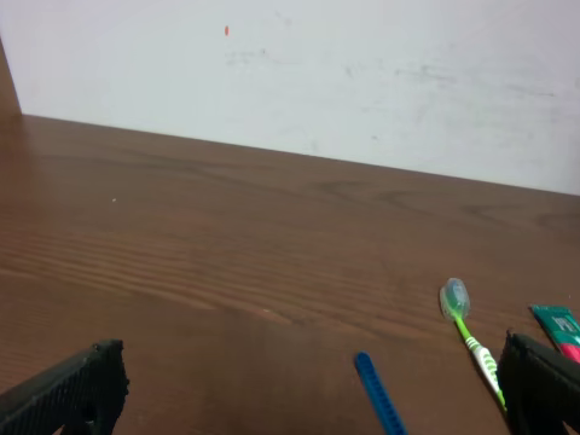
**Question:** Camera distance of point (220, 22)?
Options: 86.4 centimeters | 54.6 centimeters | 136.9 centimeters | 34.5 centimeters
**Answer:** 54.6 centimeters

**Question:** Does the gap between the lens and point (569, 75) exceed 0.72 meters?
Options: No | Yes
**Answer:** No

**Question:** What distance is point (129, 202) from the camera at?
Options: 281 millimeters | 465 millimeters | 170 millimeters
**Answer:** 465 millimeters

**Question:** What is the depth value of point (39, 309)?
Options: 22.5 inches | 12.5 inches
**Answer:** 12.5 inches

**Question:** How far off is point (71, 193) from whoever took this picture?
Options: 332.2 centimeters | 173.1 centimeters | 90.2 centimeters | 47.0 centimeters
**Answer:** 47.0 centimeters

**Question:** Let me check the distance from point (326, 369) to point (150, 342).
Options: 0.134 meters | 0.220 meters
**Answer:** 0.134 meters

